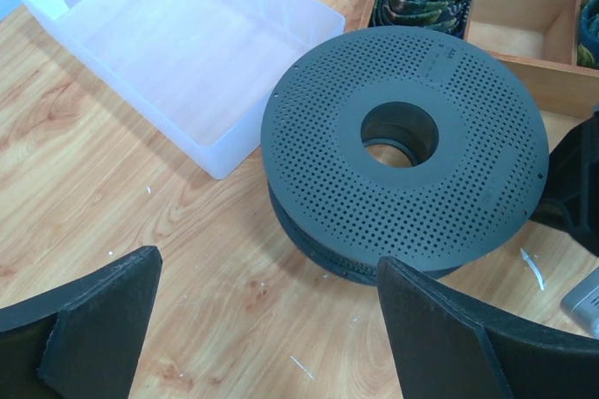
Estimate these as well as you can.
- From the camera's view, which way should the gripper move to reach the black perforated plastic spool: left or right?
- Right.
- Starting at the middle of the photo, does the path to the black perforated plastic spool head away from or towards the left border?
- Away from.
- If the translucent white tray @ (194, 57) were pushed directly away from the centre of the photo, which way would it move in the image, left or right?
- Left.
- If you were aiming the camera, would you swing it left or right to put the translucent white tray @ (194, 57) dead centre?
- Left.
